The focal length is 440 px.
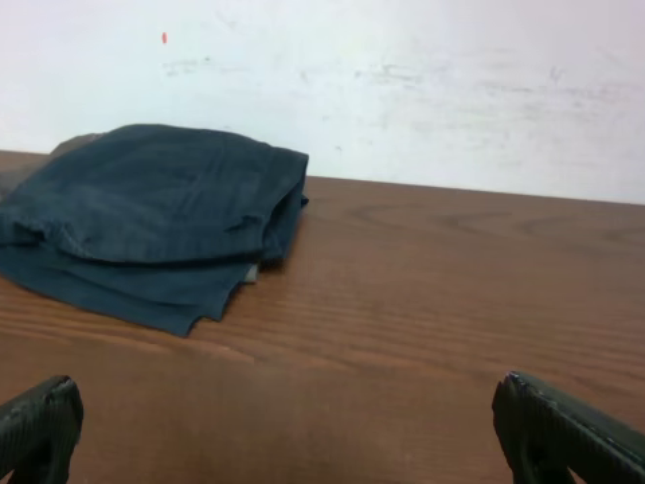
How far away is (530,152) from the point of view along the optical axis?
58.3 cm

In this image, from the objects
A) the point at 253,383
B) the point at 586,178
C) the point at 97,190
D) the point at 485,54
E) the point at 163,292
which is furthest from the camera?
the point at 586,178

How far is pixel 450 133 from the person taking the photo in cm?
56.7

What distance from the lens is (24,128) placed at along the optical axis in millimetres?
554

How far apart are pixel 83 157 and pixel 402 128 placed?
373mm

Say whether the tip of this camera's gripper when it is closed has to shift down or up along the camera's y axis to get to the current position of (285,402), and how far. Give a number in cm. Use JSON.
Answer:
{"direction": "down", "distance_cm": 7.2}

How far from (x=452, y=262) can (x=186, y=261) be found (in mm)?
264

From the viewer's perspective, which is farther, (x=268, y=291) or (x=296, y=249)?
(x=296, y=249)

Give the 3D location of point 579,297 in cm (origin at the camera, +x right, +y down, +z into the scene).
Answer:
(24.0, 5.2, 42.5)

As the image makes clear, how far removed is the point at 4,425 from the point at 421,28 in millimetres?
538

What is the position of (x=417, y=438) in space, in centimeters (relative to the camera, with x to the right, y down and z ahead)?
(5.8, 12.2, 27.4)

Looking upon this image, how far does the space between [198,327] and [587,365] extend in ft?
0.991

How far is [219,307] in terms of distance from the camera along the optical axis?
34.3cm

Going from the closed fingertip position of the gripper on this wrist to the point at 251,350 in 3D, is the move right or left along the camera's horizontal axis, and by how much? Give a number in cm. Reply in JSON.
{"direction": "left", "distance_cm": 4.5}

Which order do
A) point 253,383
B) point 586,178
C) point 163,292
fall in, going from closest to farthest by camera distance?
point 253,383 → point 163,292 → point 586,178

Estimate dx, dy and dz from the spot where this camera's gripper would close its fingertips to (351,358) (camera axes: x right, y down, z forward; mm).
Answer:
(29, 52, 230)

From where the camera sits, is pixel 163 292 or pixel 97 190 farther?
pixel 97 190

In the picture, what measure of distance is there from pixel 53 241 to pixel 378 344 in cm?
27.2

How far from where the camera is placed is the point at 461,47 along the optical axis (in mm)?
514

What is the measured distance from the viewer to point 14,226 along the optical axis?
1.083ft

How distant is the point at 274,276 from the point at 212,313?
7.8 cm

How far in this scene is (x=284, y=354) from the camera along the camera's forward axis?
1.051 feet

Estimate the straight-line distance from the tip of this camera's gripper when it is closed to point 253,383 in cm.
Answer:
21.3

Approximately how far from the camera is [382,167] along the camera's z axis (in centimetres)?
59.0

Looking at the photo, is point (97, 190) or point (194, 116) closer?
point (97, 190)

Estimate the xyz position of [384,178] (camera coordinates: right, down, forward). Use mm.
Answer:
(83, -86, 599)

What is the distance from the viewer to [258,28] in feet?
1.630
